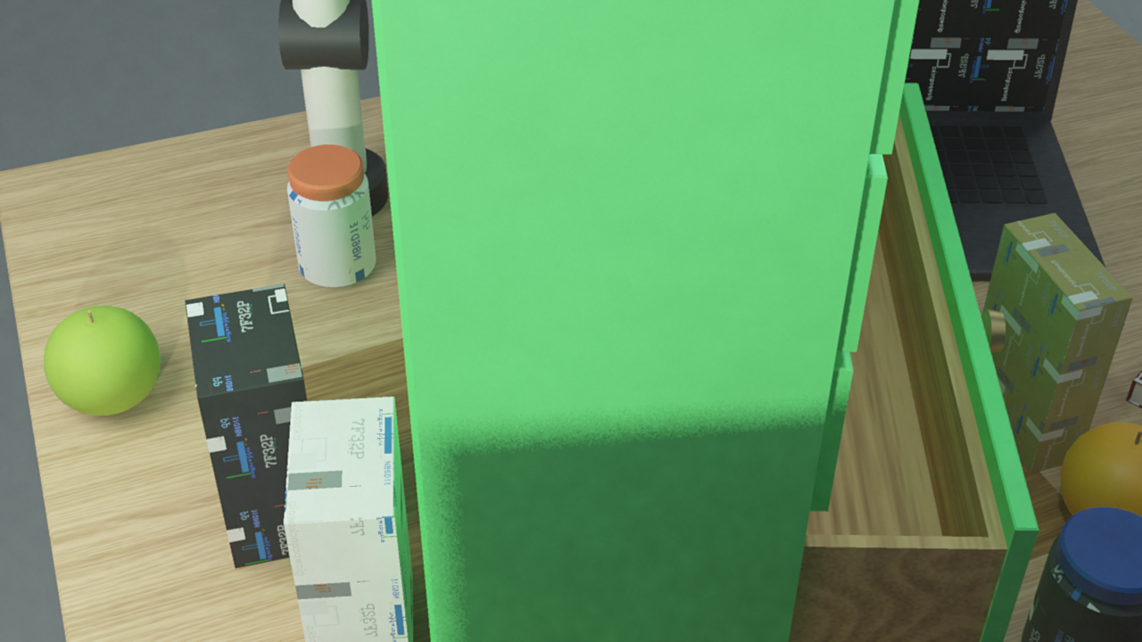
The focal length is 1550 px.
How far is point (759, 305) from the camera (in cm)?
66.6
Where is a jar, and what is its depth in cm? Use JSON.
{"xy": [331, 216], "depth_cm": 118.7}
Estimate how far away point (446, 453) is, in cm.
73.1
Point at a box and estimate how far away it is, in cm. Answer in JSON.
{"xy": [349, 522], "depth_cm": 84.4}
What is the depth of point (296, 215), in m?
1.198
